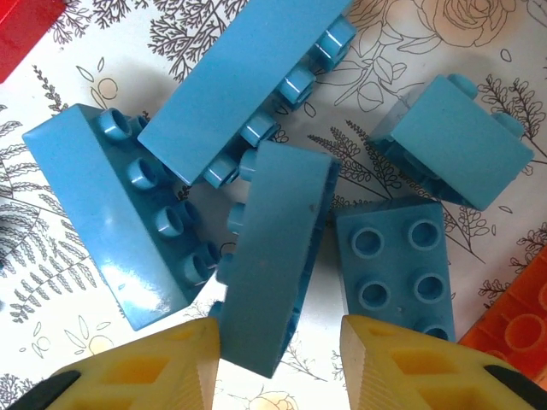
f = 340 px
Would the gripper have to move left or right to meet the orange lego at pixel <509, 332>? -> Right.
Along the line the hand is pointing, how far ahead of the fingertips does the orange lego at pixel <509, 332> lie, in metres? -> Approximately 0.010m.
